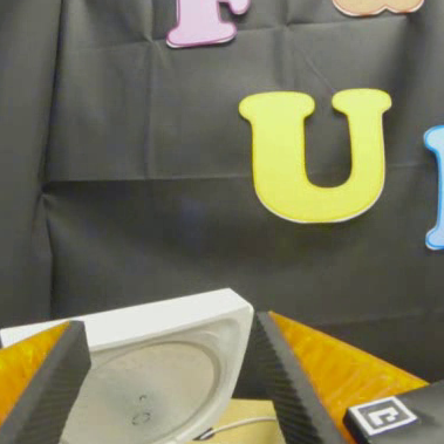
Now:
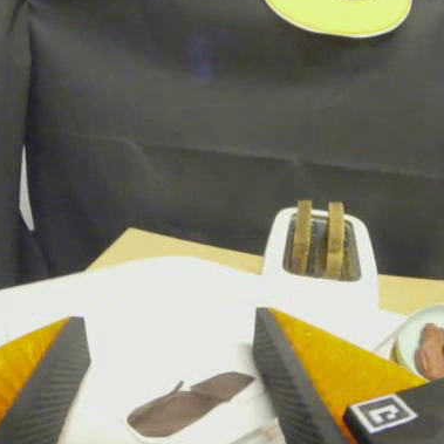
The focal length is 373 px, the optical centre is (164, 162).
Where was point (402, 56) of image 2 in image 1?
[379, 224]
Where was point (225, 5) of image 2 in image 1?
[224, 205]
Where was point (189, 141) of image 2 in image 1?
hidden
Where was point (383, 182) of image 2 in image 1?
[372, 327]
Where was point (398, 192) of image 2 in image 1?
[387, 335]
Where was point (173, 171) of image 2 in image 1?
hidden
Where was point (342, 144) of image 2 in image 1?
[334, 308]
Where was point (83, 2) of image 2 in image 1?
[96, 198]
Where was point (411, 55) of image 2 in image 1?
[387, 221]
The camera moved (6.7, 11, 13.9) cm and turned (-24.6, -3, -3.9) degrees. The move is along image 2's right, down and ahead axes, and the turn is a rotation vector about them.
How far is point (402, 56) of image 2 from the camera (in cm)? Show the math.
In image 1: (379, 224)
Lens distortion: too large to triangulate
Estimated depth: about 57.7 cm
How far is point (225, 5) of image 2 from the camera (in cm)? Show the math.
In image 1: (224, 205)
Lens distortion: too large to triangulate
Estimated depth: about 67.6 cm
